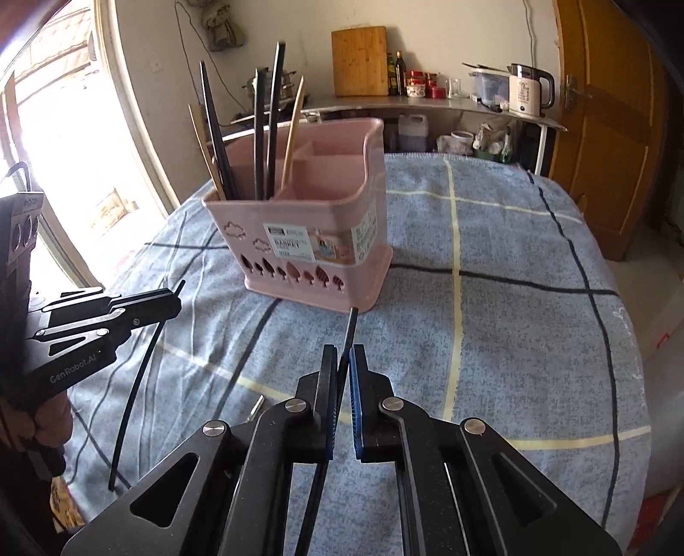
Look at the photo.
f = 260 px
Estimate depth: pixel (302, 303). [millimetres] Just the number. 244
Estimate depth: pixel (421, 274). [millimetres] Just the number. 245
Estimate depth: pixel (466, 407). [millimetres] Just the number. 154
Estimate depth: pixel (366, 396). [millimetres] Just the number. 84
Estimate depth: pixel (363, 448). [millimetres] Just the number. 66
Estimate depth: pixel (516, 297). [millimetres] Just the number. 204
